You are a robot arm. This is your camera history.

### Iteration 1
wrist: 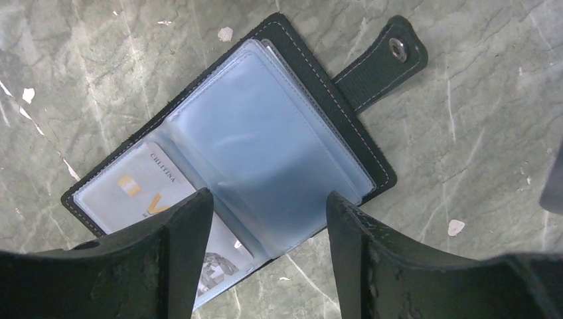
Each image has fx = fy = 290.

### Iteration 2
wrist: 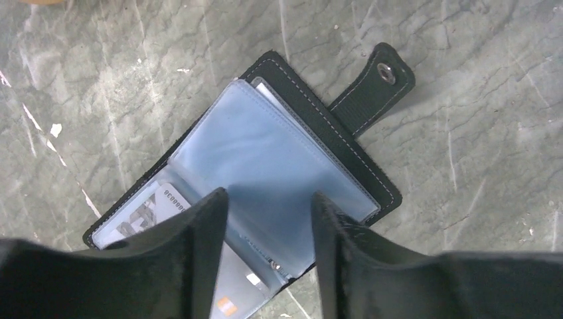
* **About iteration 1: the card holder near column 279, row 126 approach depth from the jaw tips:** 2cm
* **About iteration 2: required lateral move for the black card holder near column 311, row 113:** right
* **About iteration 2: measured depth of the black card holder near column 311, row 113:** 15cm
